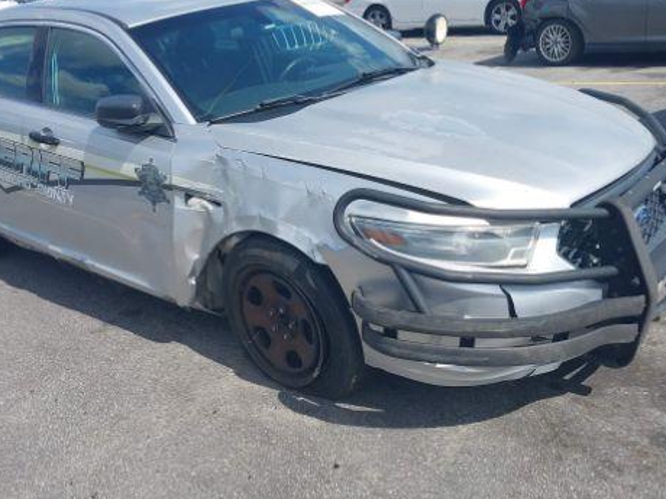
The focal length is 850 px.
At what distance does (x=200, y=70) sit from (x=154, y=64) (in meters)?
0.23

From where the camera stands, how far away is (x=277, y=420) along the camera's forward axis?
368 centimetres

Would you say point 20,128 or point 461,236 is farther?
point 20,128

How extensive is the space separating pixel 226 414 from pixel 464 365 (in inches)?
46.1

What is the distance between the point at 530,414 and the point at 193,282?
163 centimetres

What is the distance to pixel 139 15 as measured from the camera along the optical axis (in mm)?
4334

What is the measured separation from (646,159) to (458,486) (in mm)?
1601

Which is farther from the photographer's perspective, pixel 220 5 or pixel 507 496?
pixel 220 5

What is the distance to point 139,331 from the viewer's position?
15.2 ft

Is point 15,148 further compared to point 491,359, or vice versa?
point 15,148

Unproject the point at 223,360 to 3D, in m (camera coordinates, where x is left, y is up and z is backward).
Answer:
(0.55, -0.56, -4.23)

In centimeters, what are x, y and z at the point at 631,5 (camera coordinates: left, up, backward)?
(-372, 305, -1071)

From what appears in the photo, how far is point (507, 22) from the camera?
1534 centimetres

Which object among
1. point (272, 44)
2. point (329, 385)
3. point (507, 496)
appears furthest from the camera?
point (272, 44)

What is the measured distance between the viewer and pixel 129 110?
380 cm

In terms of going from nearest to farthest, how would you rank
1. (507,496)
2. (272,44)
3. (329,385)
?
(507,496) → (329,385) → (272,44)

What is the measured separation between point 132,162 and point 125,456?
1389 mm

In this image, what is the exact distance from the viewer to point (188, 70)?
161 inches

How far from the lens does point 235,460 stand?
3434mm

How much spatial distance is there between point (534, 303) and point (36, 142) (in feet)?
9.52

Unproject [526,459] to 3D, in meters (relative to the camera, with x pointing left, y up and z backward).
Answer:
(-0.74, -0.81, -3.30)

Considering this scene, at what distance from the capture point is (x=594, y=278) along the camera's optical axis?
3.15 meters

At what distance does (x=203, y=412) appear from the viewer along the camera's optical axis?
3.80m
